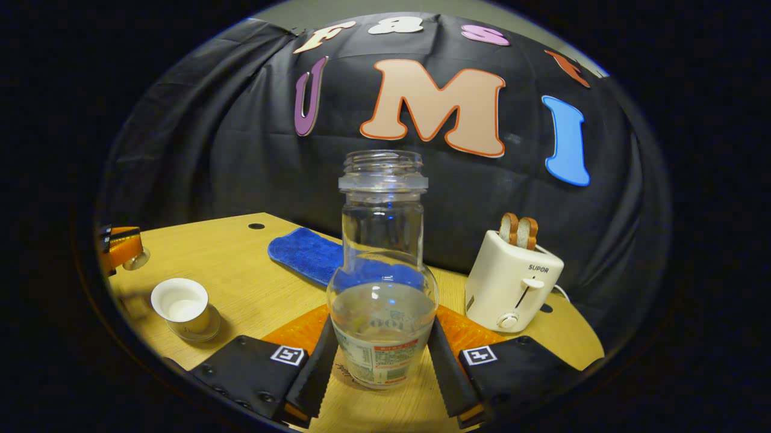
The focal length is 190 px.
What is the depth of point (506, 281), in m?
0.223
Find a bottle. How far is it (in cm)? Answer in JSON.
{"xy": [381, 289], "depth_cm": 8.8}
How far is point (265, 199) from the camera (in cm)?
67.3
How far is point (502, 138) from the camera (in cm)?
35.6
